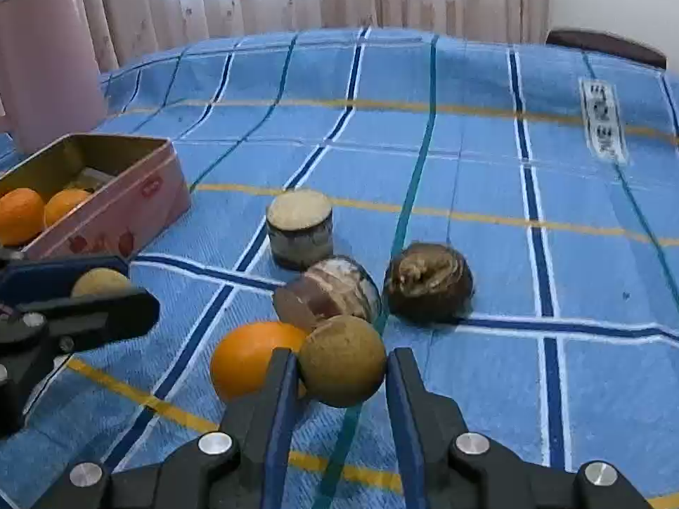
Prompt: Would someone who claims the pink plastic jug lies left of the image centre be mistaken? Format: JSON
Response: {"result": "no"}

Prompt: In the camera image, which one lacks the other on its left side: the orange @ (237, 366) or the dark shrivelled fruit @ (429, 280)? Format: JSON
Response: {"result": "the orange"}

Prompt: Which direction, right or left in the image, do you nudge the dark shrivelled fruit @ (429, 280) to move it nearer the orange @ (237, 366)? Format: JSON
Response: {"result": "left"}

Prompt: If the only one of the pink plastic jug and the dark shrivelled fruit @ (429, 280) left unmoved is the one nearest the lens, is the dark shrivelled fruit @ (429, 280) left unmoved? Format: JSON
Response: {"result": "yes"}

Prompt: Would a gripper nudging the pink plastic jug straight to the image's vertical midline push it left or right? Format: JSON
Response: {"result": "right"}

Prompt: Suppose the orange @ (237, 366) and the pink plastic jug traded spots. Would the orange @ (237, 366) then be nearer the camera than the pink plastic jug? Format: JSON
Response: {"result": "no"}

